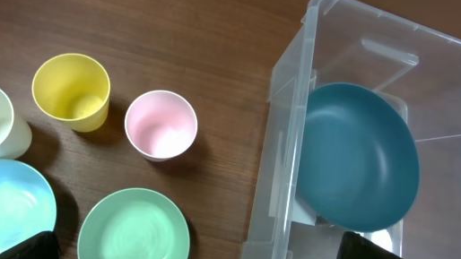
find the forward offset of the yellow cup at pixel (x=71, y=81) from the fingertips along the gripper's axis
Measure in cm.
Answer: Around 27.2 centimetres.
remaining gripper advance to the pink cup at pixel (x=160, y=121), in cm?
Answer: Around 28.5 centimetres.
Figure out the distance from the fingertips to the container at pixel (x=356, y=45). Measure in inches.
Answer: Around 15.4 inches.
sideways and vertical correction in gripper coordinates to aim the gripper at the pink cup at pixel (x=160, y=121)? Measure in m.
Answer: Left 0.052 metres; down 0.070 metres.
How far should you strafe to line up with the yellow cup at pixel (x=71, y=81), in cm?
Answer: Left 15.5 centimetres.
